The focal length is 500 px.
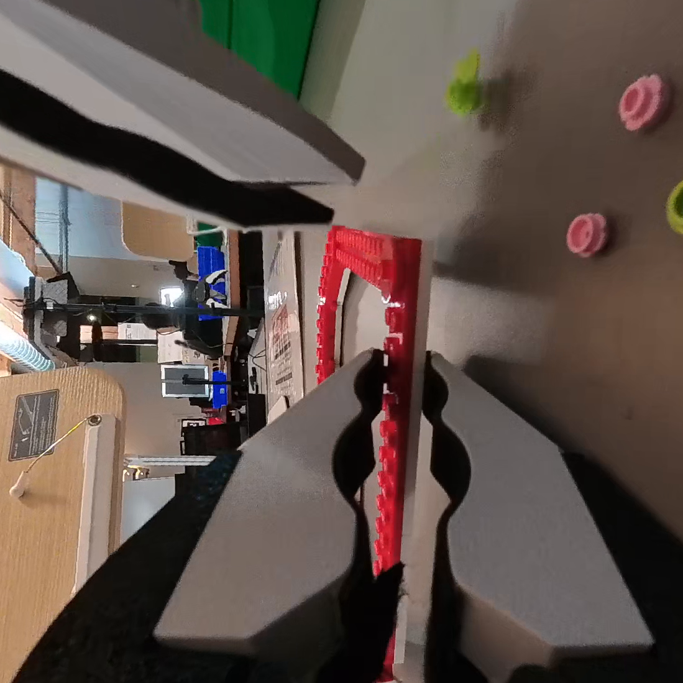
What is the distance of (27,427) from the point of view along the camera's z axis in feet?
1.681

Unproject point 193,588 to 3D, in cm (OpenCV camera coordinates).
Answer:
(-2.0, 3.5, 6.9)

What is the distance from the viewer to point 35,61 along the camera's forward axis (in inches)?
3.73

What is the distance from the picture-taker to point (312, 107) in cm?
36.1

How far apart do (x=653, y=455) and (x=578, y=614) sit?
32mm

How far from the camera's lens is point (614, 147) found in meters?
0.090

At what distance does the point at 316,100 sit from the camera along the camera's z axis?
0.348 m

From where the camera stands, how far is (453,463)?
0.312 feet

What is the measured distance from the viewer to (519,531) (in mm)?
73

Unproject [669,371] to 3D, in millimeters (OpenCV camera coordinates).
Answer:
(53, 5, 75)

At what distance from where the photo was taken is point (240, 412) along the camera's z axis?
4.041m

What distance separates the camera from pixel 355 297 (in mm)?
260

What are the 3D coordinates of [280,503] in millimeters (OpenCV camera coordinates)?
(-10, 28, 83)
